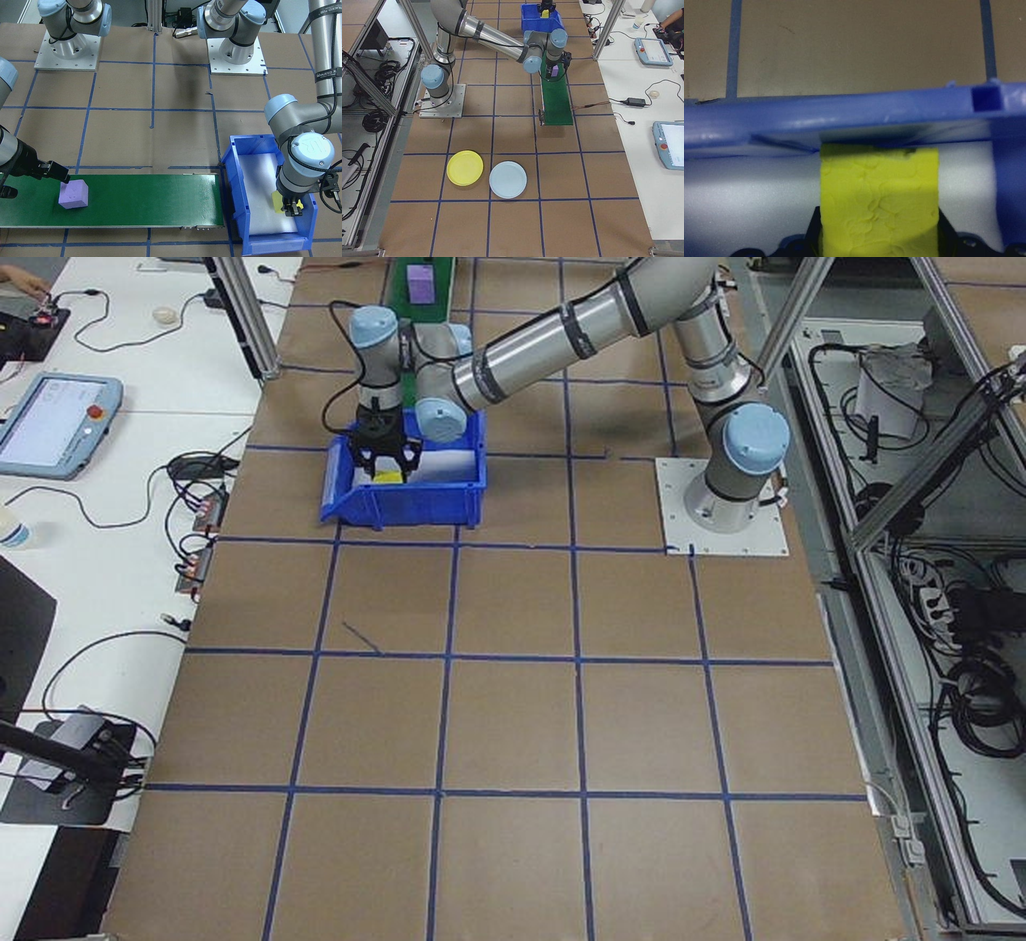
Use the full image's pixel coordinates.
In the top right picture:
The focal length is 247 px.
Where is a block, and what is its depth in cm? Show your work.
Location: (878, 201)
Endpoints: (820, 200), (937, 200)
Span in pixels = 937 - 820 = 117 px
Actual span: about 5.9 cm
Depth = focal length * actual span / span in pixels = 247 * 5.9 / 117 = 12.5 cm
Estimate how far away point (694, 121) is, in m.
0.085
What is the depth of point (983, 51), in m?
0.232
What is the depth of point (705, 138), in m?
0.085
